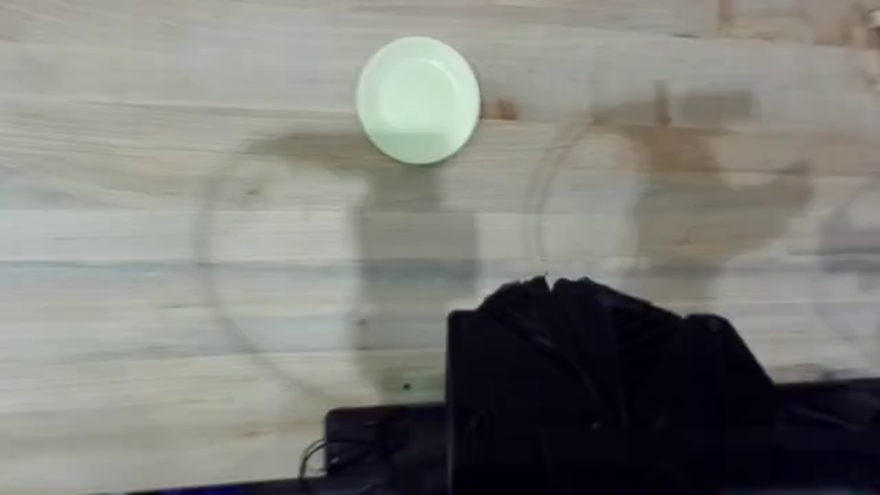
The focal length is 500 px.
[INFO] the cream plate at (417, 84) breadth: 114 mm
